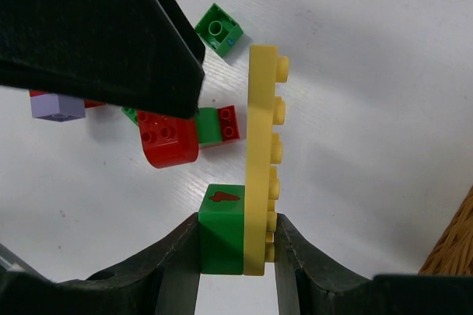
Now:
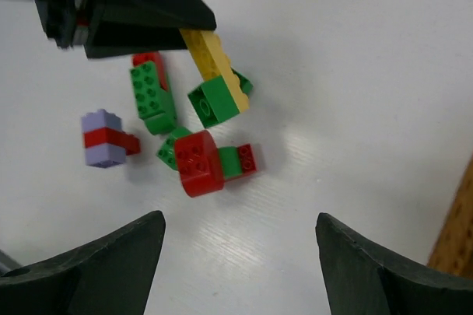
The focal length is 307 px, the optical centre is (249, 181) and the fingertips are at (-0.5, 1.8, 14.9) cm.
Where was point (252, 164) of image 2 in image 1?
[234, 131]
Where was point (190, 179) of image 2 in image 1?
[155, 147]
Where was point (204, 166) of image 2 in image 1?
[171, 132]
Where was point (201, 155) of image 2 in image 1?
[169, 119]
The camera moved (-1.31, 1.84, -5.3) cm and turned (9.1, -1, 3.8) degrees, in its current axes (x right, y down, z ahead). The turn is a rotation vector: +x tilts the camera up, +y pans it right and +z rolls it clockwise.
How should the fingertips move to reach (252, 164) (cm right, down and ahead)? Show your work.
In image 1: (234, 131)
Lens distortion: small
Without the rotation = (234, 131) rotated by (-9.1, 1, -3.8) degrees = (238, 181)
Disparity in y = 181 - 164 = 17 px
Pixels from centre = 181 - 181 = 0 px
Depth = (focal length × move down - pixels from centre × move ahead) / disparity = (307 × 1.84 - 0 × (-5.3)) / 17 = (564.88 - 0) / 17 = 564.88 / 17 = 33.2 cm
Right of the camera = (x - centre x) × depth / focal length = (252 - 249) × 33.2 / 307 = 0.3 cm
Down from the camera = (y - centre y) × depth / focal length = (164 - 181) × 33.2 / 307 = -1.8 cm
From the fingertips = (right, down, depth) - fingertips = (0.3, -1.8, 33.2) - (-0.5, 1.8, 14.9) = (0.8, -3.6, 18.3) cm
Between the fingers? no
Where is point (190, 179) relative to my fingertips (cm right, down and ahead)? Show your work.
In image 1: (155, 147)
Lens distortion: small
Without the rotation = (155, 147) rotated by (-9.1, 1, -3.8) degrees = (161, 202)
Disparity in x = 161 - 190 = -29 px
Pixels from centre = 161 - 249 = -88 px
Depth = (focal length × move right - pixels from centre × move ahead) / disparity = (307 × (-1.31) - (-88) × (-5.3)) / (-29) = (-402.17 - 466.4) / (-29) = -868.57 / (-29) = 30.0 cm
Right of the camera = (x - centre x) × depth / focal length = (190 - 249) × 30.0 / 307 = -5.8 cm
Down from the camera = (y - centre y) × depth / focal length = (179 - 181) × 30.0 / 307 = -0.2 cm
From the fingertips = (right, down, depth) - fingertips = (-5.8, -0.2, 30.0) - (-0.5, 1.8, 14.9) = (-5.3, -2.0, 15.1) cm
Between the fingers? no
